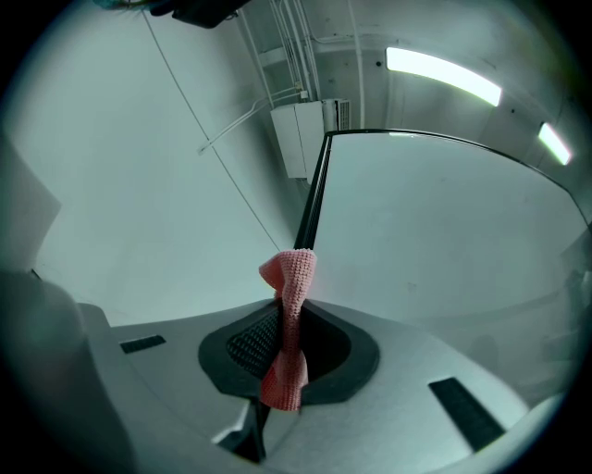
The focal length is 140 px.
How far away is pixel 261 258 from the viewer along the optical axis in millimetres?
1676

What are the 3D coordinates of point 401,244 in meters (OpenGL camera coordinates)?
(0.103, -0.011, -0.114)

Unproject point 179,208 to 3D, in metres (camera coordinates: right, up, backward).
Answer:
(-0.709, 0.154, -0.723)

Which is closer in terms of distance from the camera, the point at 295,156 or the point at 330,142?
the point at 330,142

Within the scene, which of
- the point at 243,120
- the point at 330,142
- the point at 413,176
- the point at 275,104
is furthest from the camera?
the point at 275,104

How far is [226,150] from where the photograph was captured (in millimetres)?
1005

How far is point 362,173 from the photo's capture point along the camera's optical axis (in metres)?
0.18

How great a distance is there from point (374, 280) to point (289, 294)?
7.9 centimetres

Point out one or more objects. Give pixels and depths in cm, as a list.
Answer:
- pink cloth [294,268]: 9.5 cm

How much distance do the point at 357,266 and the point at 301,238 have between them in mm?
64

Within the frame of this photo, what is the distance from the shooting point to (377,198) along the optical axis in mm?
151

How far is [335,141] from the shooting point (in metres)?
0.27

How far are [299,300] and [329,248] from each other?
0.224 feet

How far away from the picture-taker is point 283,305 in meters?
0.09

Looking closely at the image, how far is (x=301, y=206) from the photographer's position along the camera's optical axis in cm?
288.3

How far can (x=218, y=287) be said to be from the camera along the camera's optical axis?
1.05 m

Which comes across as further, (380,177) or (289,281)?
(380,177)

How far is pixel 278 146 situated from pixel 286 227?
1.27 meters
